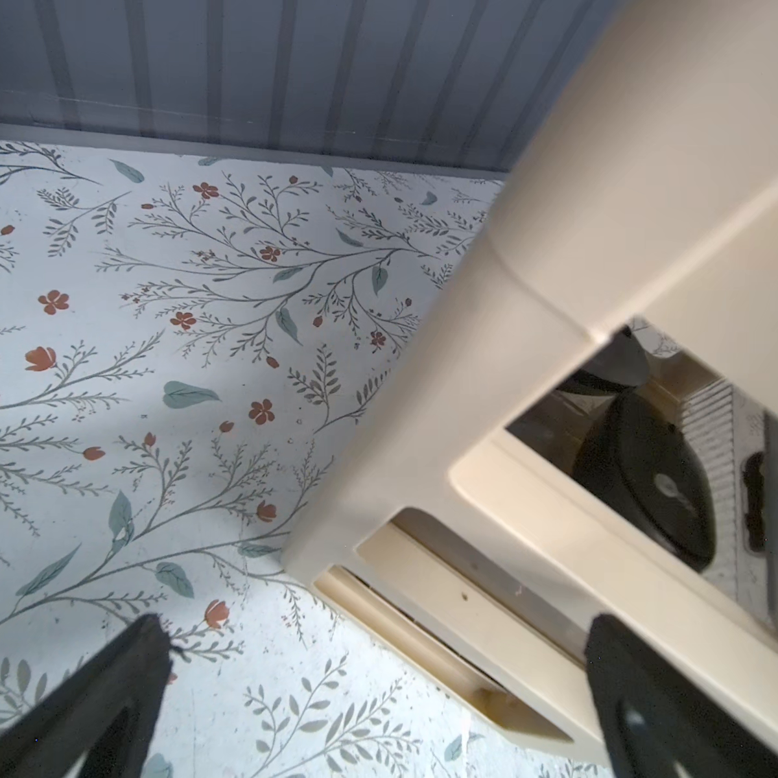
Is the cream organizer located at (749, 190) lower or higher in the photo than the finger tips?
The cream organizer located at (749, 190) is higher in the photo.

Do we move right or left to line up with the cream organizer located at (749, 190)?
Hmm, right.

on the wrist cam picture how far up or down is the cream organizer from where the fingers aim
It's 84 mm up.

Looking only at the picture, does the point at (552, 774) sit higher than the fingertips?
No.

